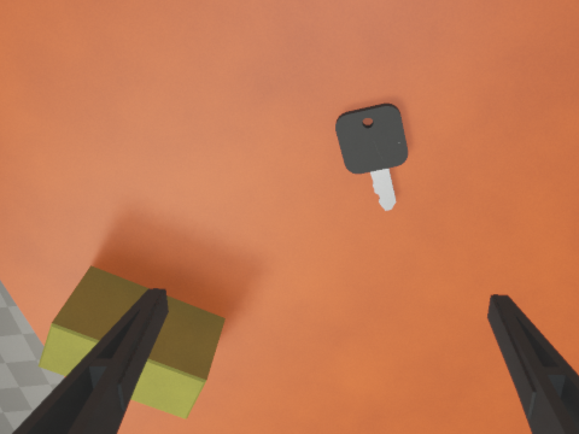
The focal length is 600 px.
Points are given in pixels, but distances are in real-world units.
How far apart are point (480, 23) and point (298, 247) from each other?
0.367 feet

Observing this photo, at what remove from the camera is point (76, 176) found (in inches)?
9.58

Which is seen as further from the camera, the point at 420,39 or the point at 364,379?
the point at 364,379

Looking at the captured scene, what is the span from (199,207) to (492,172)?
0.383ft

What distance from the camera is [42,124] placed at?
0.233 m

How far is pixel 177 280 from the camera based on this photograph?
0.265m

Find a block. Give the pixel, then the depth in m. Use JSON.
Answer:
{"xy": [169, 357], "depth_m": 0.241}

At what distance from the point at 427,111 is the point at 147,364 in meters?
0.145

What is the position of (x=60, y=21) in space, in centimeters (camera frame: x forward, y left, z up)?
(21.2, 7.9, 6.8)

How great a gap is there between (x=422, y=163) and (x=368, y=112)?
30 millimetres

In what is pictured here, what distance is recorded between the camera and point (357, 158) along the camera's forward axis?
0.732 ft

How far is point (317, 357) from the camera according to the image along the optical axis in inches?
11.00

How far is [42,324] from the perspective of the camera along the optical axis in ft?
0.937

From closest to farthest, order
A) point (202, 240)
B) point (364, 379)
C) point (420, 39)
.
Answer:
1. point (420, 39)
2. point (202, 240)
3. point (364, 379)

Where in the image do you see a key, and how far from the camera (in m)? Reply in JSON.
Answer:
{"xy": [373, 146], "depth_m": 0.220}

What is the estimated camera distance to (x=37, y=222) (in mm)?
256

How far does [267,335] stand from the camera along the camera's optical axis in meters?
0.276

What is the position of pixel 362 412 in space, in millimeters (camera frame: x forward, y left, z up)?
(295, -36, -98)
